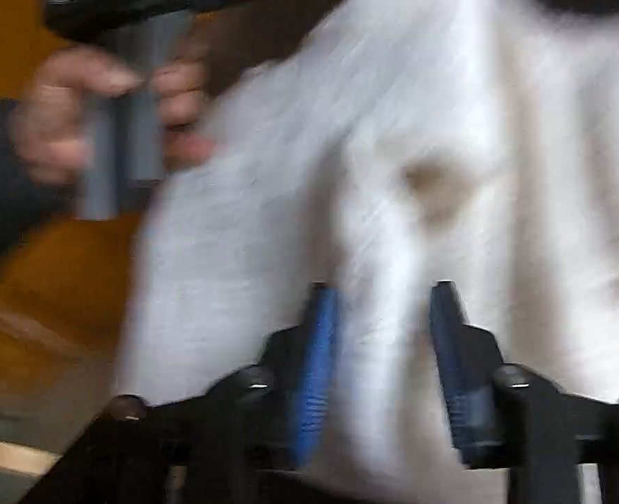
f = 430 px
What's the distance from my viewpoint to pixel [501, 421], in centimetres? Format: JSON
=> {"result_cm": 7.6}
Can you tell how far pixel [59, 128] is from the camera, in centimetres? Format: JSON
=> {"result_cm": 24.3}
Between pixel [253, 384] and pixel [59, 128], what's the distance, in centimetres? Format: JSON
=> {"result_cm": 24.3}
